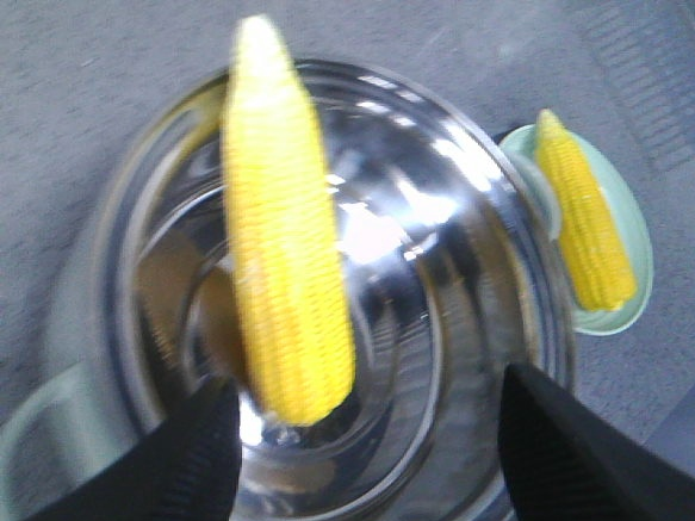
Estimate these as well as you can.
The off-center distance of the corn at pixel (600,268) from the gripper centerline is 19.6 cm to the right.
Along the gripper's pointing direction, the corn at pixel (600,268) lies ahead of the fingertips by 34.5 cm.
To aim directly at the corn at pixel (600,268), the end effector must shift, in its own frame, down.
